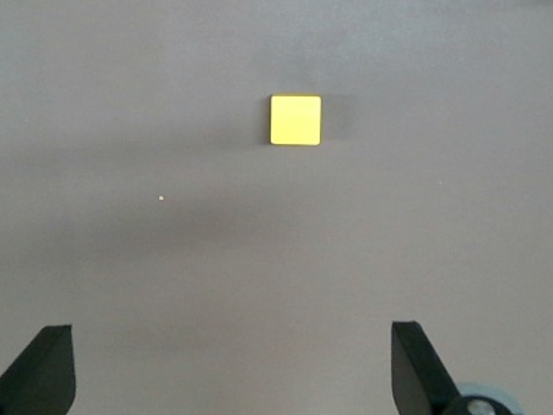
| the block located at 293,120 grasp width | 5.4 cm |
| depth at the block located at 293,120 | 56.3 cm |
